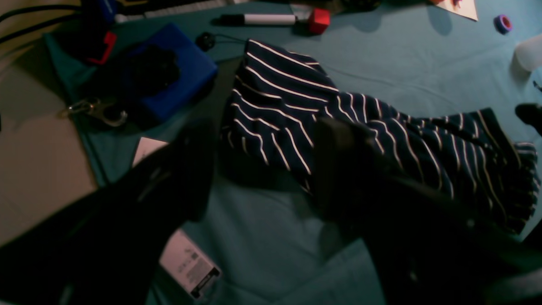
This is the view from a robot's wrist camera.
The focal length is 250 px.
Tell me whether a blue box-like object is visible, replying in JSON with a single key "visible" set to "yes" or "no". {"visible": "yes"}
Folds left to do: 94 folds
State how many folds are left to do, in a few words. 94 folds
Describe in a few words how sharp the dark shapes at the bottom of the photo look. Blurry and out of focus
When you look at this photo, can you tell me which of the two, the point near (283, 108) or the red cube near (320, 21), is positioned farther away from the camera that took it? the red cube
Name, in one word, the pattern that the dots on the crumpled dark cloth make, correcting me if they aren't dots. Stripes
